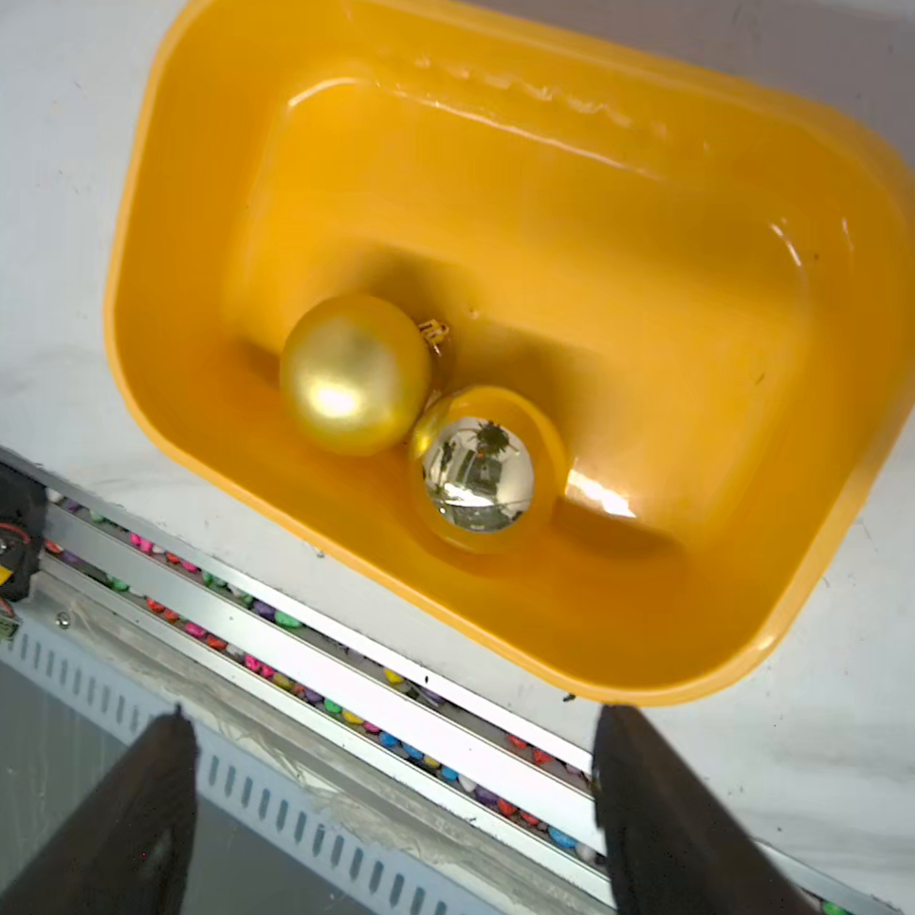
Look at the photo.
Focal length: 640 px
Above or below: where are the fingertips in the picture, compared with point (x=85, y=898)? Above
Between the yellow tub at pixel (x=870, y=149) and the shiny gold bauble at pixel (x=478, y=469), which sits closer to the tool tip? The shiny gold bauble
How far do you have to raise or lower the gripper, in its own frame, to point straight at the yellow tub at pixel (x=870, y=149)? Up by 6.6 centimetres
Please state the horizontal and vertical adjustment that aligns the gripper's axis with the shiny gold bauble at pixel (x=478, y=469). Right by 3.0 centimetres, then down by 4.0 centimetres
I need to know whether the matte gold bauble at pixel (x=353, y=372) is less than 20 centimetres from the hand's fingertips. Yes
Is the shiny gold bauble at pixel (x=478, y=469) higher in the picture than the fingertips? Yes
